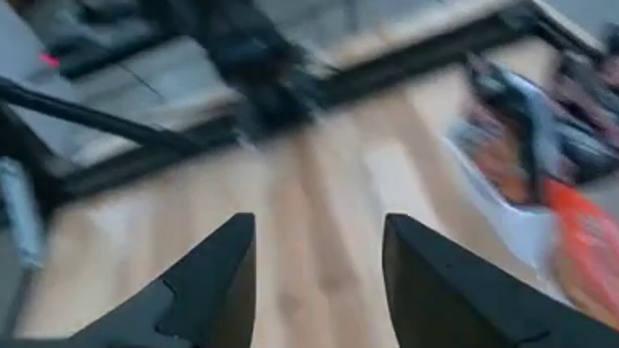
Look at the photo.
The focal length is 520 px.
Can you tell how far the point at (265,37) is from the camera?
[A] 26.0 inches
[B] 14.9 inches

A

Say the depth of the point at (91,281).
[A] 7.5 inches
[B] 24.0 inches
[C] 13.5 inches

B

Depth ordering question: the point at (149,173) in front of the point at (553,176) relative to the camera?
[A] Yes
[B] No

B

the point at (242,165) vs the point at (363,239), which is further away
[A] the point at (242,165)
[B] the point at (363,239)

A

Compute the depth of the point at (157,121) in camera coordinates.
[A] 19.1 inches
[B] 54.3 inches
[C] 32.2 inches
[D] 91.5 inches

C

